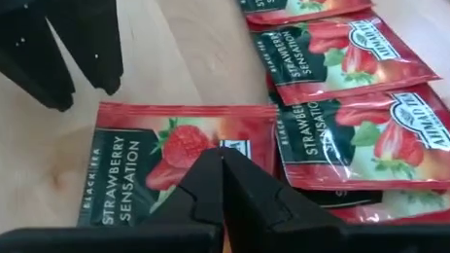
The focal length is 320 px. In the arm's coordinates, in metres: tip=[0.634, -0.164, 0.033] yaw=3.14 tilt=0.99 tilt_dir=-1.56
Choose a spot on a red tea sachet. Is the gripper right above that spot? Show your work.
Red tea sachet: pixel (155, 156)
Spot straight below the gripper: (213, 183)
Offset right in the picture ~ -0.023 m
Offset up in the picture ~ 0.008 m
Picture right, in the arm's axes = (cos(yaw), sin(yaw)) = (cos(3.14), sin(3.14)) = (-1.000, 0.002)
Picture up, in the arm's axes = (-sin(yaw), cos(yaw)) = (-0.002, -1.000)
Move = offset right * picture right + offset up * picture up = -0.023 * (-1.000, 0.002) + 0.008 * (-0.002, -1.000) = (0.023, -0.008) m
Target = tip + move = (0.634, -0.164) + (0.023, -0.008) = (0.657, -0.172) m
Distance to move = sqrt(0.023**2 + (-0.008)**2) = 0.024 m
Lined up (within 0.02 m)? 0.024 >= 0.02, so no
